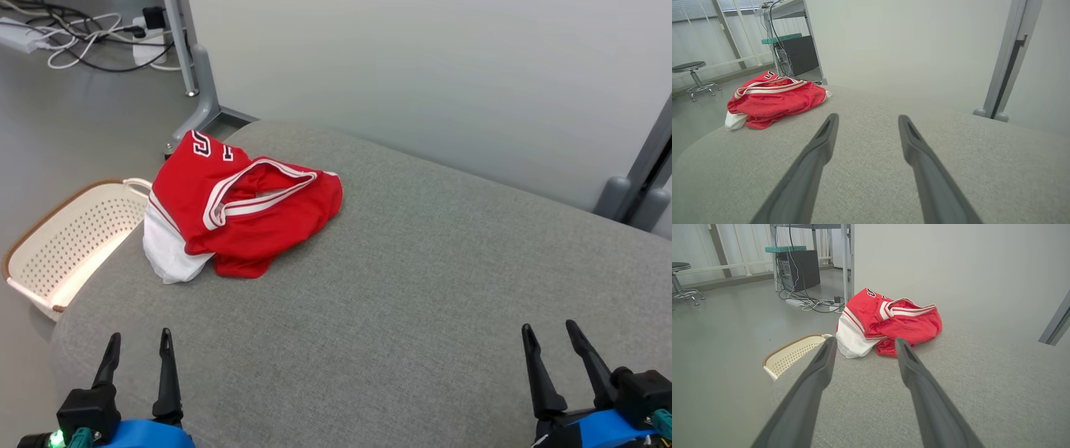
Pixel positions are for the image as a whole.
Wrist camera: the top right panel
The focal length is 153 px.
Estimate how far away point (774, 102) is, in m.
0.36
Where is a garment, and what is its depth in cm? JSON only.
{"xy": [774, 101], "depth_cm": 36.7}
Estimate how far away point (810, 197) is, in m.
0.06
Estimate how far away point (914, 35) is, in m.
0.60
